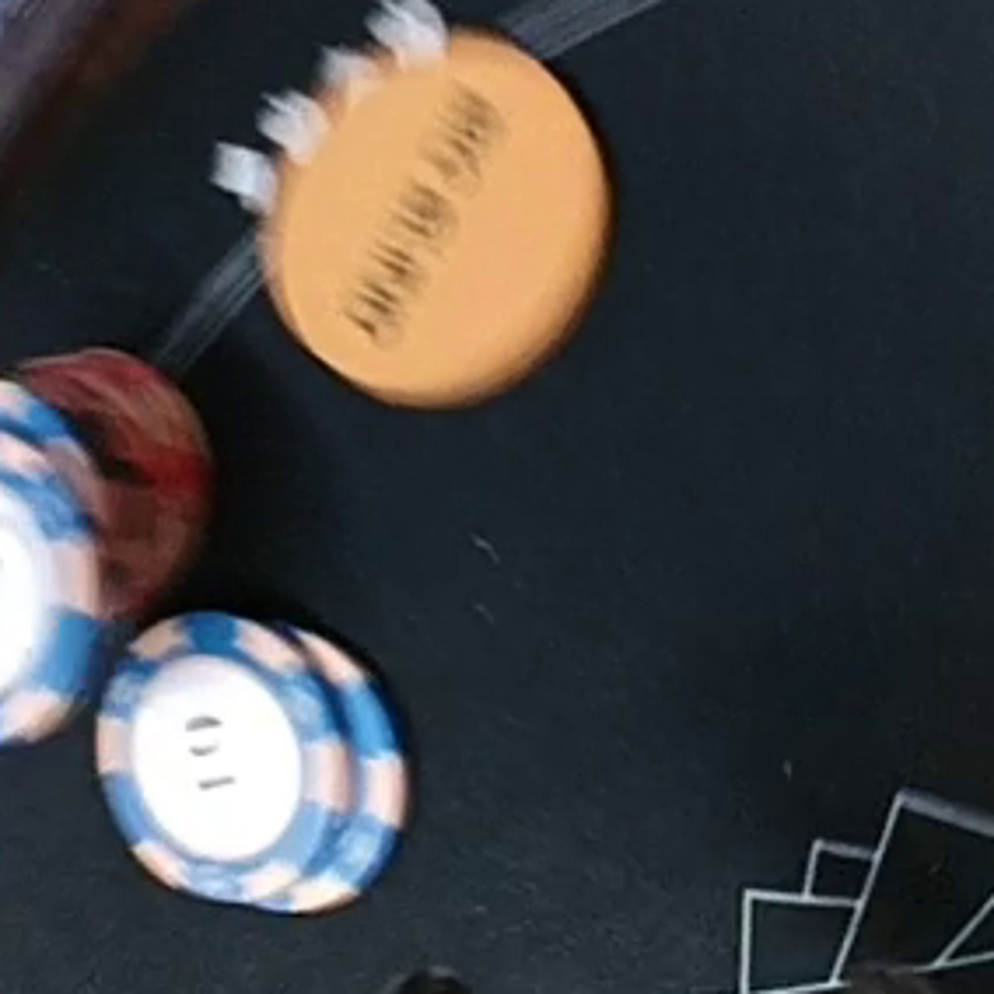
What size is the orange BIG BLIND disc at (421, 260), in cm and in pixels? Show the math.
Physical size ≈ 4.8 cm
Endpoints: (354, 379), (534, 63)
Size in the image = √((534 − 354)² + (379 − 63)²) = 364 px
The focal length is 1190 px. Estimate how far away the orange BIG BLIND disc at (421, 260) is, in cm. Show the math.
Depth = focal length × physical size / size in the image = 1190 × 4.8 / 364 = 15.7 cm
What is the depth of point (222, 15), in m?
0.176
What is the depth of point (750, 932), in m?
0.130
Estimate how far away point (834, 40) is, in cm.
14.6
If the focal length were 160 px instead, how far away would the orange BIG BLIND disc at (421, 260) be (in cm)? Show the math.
Depth = focal length × physical size / size in the image = 160 × 4.8 / 364 = 2.1 cm
